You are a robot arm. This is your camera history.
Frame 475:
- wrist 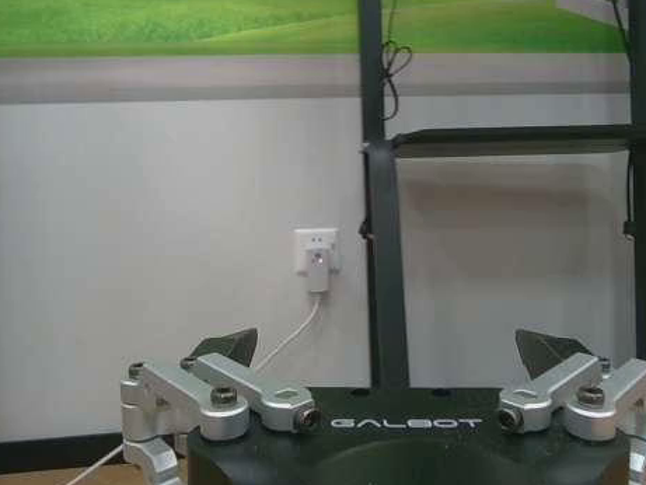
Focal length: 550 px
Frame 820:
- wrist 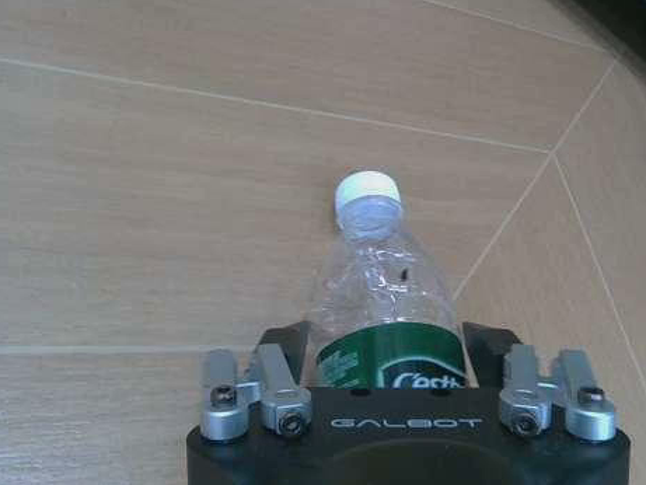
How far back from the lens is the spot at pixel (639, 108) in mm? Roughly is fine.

453

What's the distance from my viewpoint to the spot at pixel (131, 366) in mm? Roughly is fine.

219

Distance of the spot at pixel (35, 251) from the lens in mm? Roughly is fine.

228

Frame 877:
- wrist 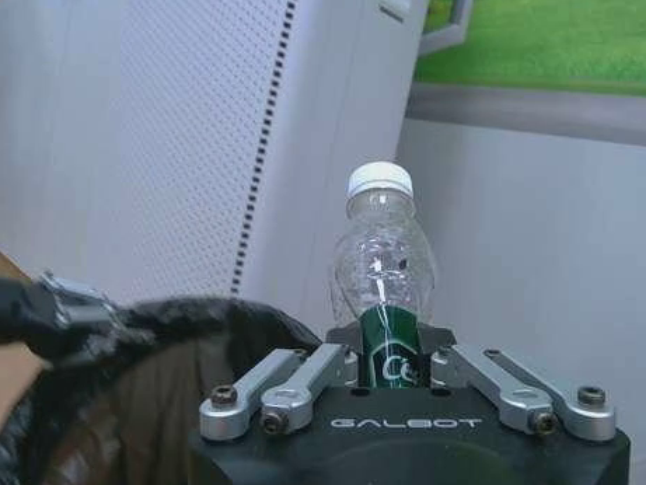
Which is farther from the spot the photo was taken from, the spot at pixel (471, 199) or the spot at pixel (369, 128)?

spot at pixel (471, 199)

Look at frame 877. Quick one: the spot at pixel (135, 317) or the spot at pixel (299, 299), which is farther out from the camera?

spot at pixel (299, 299)

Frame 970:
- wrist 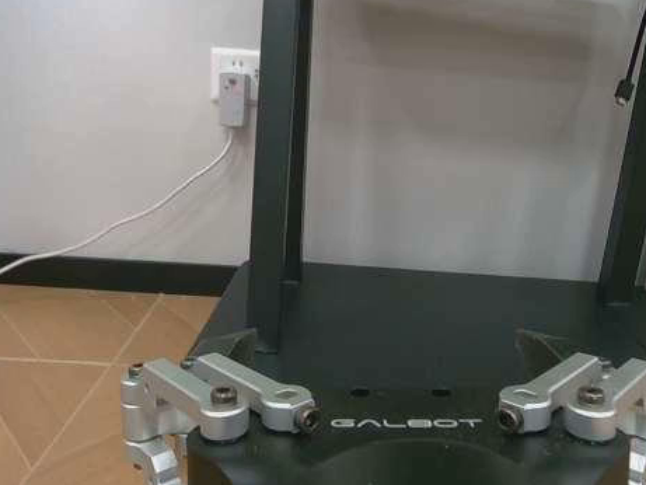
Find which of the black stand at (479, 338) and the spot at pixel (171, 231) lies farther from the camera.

spot at pixel (171, 231)

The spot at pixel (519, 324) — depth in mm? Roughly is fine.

777

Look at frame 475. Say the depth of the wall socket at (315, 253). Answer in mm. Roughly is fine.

1055

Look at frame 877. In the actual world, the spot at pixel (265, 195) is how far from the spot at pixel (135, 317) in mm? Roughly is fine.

377

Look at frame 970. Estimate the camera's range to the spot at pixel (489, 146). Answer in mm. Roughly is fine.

907

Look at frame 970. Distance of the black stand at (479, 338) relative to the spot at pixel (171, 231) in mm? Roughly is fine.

558

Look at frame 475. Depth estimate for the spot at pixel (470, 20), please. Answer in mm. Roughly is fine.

1067

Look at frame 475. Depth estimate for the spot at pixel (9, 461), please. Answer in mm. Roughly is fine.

1073

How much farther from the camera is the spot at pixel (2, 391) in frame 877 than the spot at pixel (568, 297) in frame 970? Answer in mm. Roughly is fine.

209

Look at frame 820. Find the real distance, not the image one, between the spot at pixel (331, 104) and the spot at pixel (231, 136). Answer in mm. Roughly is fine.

70

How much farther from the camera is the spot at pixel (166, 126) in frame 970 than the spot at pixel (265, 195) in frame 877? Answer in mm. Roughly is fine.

125

